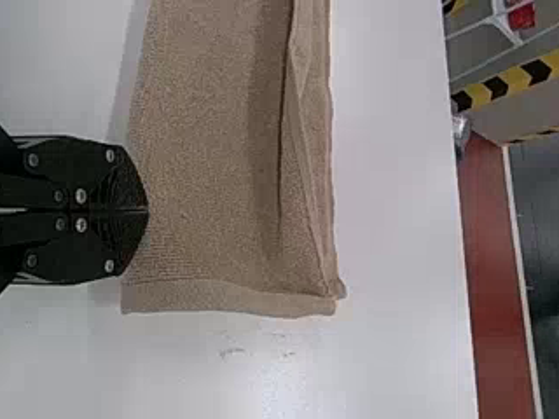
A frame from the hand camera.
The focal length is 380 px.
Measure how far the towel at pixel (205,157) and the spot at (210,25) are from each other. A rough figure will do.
about 104 millimeters
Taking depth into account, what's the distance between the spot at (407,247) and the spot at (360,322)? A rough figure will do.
about 105 millimeters
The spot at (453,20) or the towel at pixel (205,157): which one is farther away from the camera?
the spot at (453,20)
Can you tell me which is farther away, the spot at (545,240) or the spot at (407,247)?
the spot at (545,240)
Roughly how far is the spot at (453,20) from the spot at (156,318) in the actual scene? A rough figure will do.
about 2661 millimeters
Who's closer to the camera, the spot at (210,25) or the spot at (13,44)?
the spot at (13,44)
